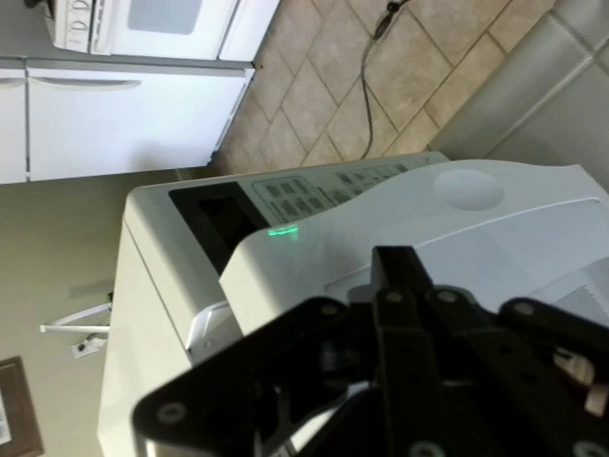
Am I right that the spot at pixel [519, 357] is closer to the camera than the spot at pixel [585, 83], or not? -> Yes
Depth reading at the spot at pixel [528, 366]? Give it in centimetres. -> 9.2 cm from the camera.
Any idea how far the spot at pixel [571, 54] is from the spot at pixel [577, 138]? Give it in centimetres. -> Close to 6.3 cm.
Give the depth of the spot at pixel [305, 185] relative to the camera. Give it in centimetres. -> Somewhere near 33.1 cm.
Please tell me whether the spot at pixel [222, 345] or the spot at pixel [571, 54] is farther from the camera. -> It would be the spot at pixel [571, 54].
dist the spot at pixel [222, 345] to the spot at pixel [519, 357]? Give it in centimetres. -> About 17.8 cm apart.
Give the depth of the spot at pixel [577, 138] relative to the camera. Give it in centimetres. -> Approximately 36.0 cm.
